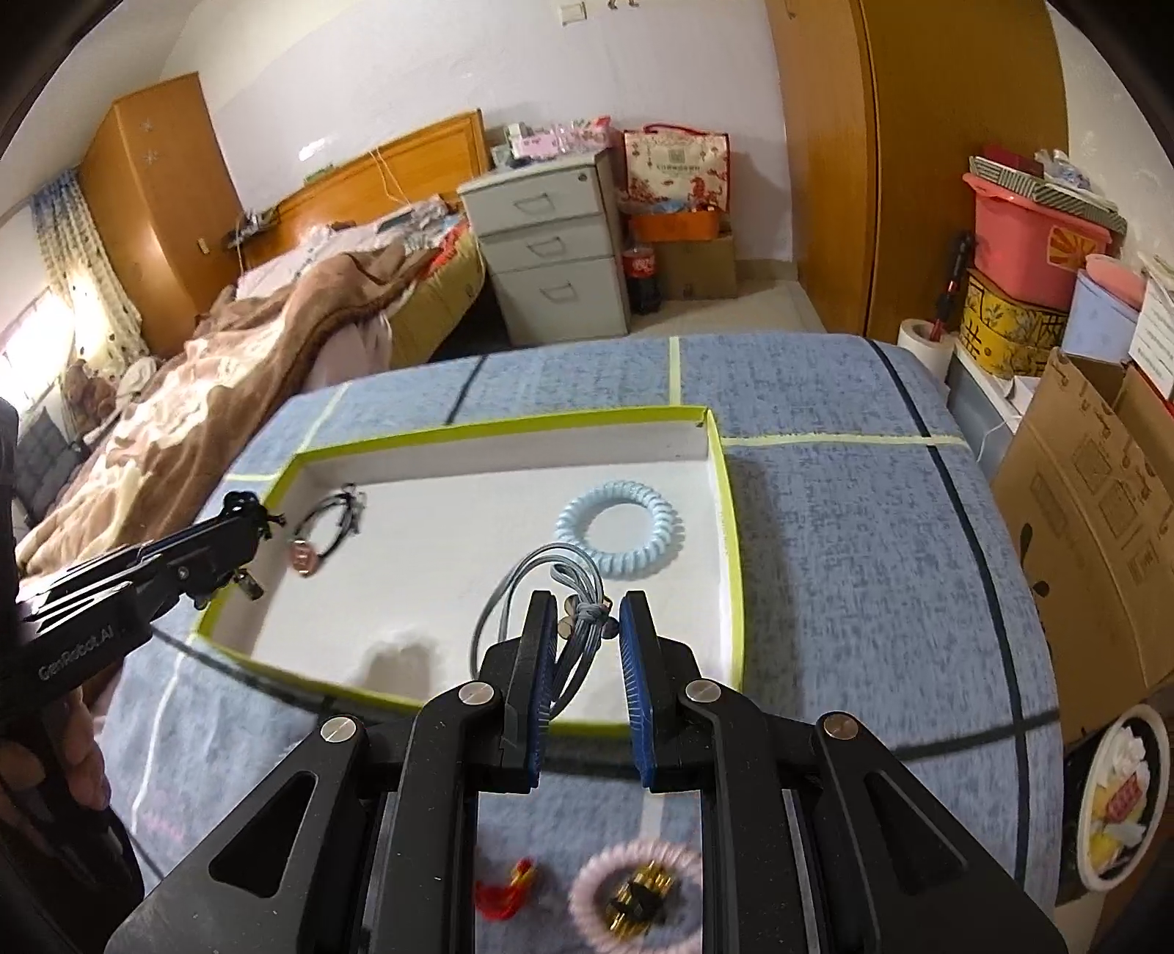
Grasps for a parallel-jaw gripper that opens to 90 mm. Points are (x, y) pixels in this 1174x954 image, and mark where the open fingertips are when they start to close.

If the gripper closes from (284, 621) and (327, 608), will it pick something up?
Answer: No

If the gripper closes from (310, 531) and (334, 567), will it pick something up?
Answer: No

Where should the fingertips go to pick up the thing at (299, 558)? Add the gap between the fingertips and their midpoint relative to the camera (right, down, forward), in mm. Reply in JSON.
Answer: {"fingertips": [[285, 558], [332, 561]], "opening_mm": 46, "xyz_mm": [-167, 40, 235]}

